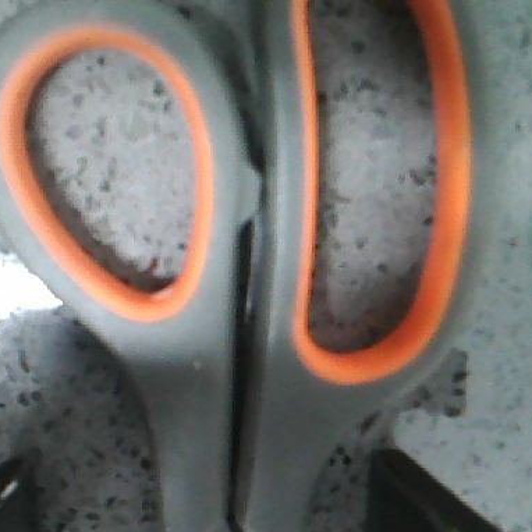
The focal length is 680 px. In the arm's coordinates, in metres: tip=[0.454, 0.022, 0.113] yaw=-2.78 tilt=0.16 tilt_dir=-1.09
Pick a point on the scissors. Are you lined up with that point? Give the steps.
Scissors: at (231, 403)
Spot straight below the gripper: (204, 503)
Gap right in the image ≈ 0.006 m
Gap up in the image ≈ 0.018 m
Image right, in the arm's axes = (cos(yaw), sin(yaw)) = (cos(-2.78), sin(-2.78)) = (-0.935, -0.354)
Image up, in the arm's axes = (-sin(yaw), cos(yaw)) = (0.354, -0.935)
Move = gap right * image right + gap up * image up = 0.006 * (-0.935, -0.354) + 0.018 * (0.354, -0.935) = (0.001, -0.019) m
New position = tip + move = (0.454, 0.022) + (0.001, -0.019) = (0.455, 0.003) m
Length of the move = sqrt(0.001^2 + (-0.019)^2) = 0.019 m
Lined up (within 0.02 m)? 0.019 < 0.02, so yes
